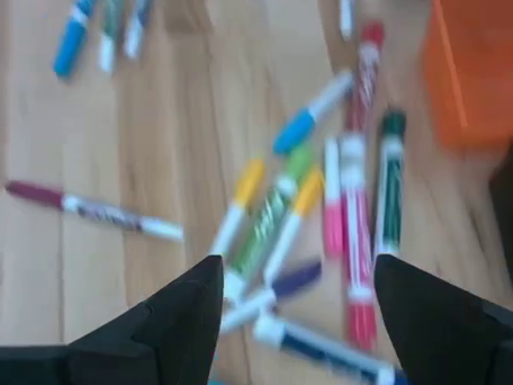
If a person looks straight into the lens, is the blue marker at pixel (66, 46) on their left side relative to the thick light-green marker at pixel (244, 265)? no
Suppose a bug flipped the camera feed horizontally. Would the thick light-green marker at pixel (244, 265) then show up to the right or left of the blue marker at pixel (66, 46)? left
Which is nearer to bumping into the bottom border of the picture: the thick light-green marker at pixel (244, 265) or the blue marker at pixel (66, 46)? the thick light-green marker
